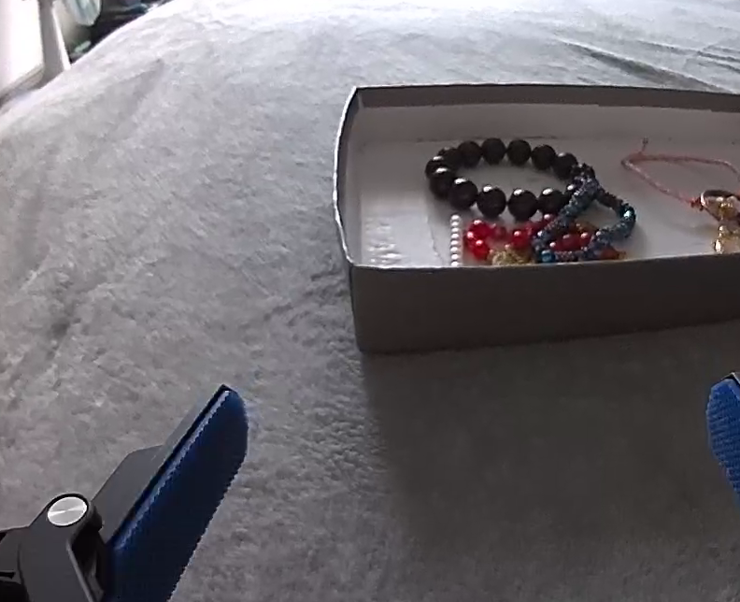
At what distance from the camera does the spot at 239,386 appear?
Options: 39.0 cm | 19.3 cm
19.3 cm
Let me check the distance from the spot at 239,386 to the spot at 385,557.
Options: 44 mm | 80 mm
80 mm
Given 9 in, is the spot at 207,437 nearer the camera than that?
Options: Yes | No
Yes
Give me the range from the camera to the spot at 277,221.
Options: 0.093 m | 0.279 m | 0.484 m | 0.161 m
0.279 m
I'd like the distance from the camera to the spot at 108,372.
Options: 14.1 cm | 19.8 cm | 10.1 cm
19.8 cm
